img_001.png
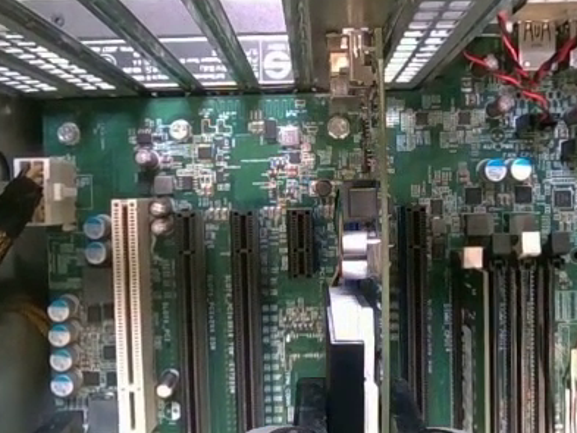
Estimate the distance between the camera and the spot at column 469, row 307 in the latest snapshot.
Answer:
~21.1 centimetres.
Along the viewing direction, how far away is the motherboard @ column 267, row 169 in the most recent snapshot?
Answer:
~21.3 centimetres.
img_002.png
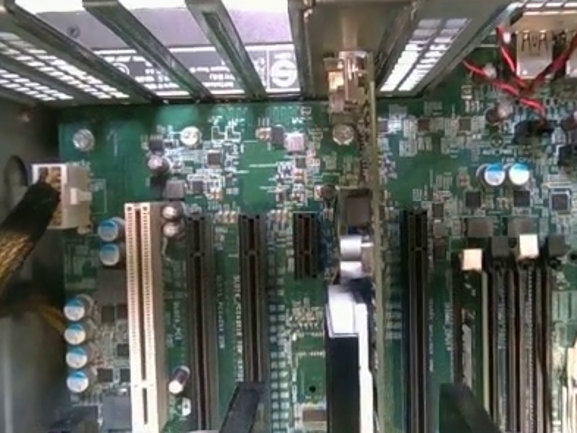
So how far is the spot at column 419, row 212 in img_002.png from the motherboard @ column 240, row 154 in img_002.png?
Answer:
~7.1 centimetres.
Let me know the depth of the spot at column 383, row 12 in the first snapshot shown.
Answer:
~12.7 centimetres.
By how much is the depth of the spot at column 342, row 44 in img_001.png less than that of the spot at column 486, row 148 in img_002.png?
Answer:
6.7 centimetres.
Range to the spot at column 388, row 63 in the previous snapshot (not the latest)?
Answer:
~16.9 centimetres.
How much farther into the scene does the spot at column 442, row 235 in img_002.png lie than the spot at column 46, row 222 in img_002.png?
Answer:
~4.6 centimetres.
